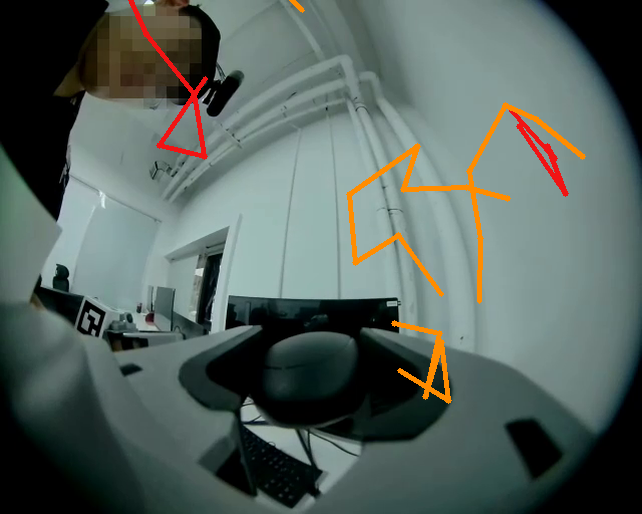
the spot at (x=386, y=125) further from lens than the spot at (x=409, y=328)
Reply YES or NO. YES.
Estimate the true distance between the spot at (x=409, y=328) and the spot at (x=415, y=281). 0.164 metres.
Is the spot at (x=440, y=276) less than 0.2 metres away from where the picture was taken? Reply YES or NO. NO.
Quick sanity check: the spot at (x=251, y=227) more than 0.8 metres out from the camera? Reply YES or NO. YES.
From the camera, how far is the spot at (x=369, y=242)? 0.621 metres.
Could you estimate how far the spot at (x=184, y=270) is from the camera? 1.720 metres.
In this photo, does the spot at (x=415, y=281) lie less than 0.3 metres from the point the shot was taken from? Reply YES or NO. NO.
